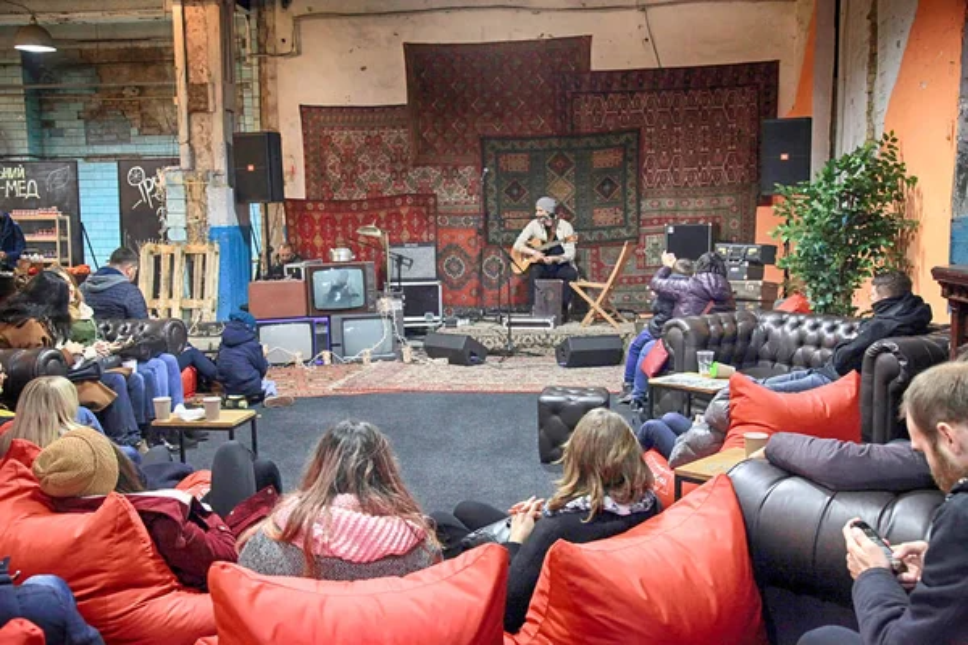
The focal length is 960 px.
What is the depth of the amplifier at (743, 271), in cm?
932.0
